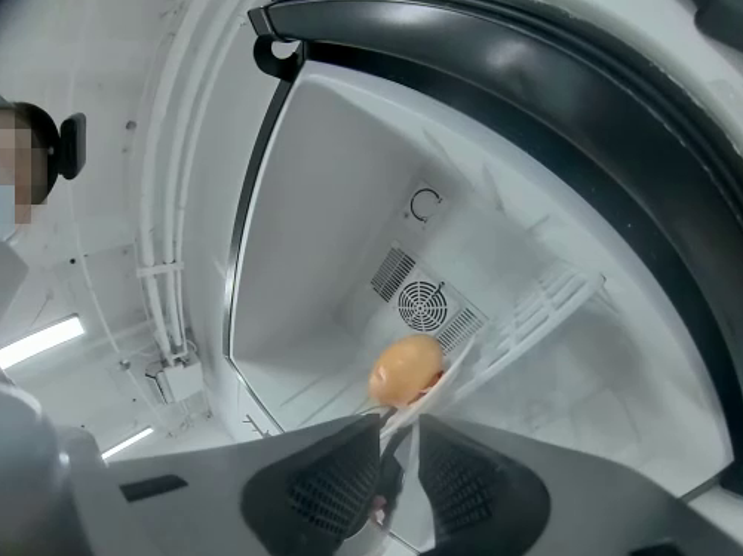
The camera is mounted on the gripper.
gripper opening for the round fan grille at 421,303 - 8.2 centimetres
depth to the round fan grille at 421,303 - 34.9 centimetres
